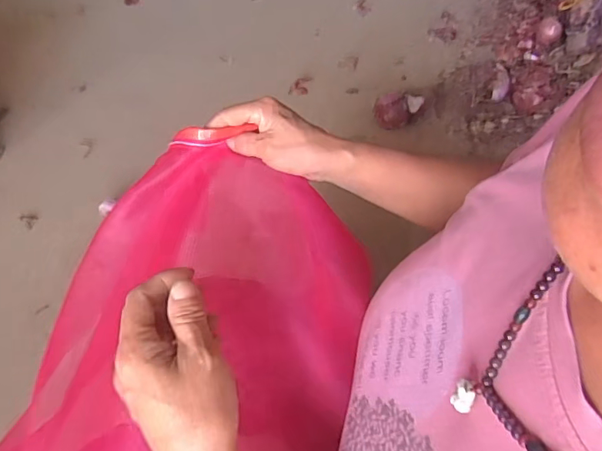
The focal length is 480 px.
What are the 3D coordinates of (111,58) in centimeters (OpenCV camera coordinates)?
(-58.9, -52.0, 147.9)

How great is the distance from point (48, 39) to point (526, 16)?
149.2cm

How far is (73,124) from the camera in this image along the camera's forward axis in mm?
1301

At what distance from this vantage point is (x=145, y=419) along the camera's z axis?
0.280 metres

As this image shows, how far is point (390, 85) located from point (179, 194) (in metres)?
1.041

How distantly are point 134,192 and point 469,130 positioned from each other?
0.984 metres

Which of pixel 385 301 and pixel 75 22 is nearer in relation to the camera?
pixel 385 301

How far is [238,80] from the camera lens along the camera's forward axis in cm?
135.5

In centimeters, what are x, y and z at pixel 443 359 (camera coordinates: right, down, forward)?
(8.6, 8.0, 29.1)

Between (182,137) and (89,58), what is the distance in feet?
4.048

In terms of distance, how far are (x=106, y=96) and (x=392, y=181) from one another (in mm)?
1179

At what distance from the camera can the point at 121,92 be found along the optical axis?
141.4 centimetres

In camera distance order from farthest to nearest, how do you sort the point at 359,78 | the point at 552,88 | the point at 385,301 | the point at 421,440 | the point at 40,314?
the point at 359,78 → the point at 552,88 → the point at 40,314 → the point at 385,301 → the point at 421,440

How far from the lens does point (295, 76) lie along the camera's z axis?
4.530 feet

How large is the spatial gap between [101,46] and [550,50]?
1346 millimetres

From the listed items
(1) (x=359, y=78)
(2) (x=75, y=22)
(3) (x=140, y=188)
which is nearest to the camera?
(3) (x=140, y=188)

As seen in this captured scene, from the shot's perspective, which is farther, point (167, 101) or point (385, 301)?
point (167, 101)

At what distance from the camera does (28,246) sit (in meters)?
1.066

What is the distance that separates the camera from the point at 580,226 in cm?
11.3

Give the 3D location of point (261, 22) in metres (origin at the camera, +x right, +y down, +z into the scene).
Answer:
(-0.125, -0.642, 1.510)

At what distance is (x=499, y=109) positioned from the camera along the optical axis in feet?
4.108

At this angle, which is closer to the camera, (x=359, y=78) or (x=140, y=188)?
(x=140, y=188)

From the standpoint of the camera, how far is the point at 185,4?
1.607m
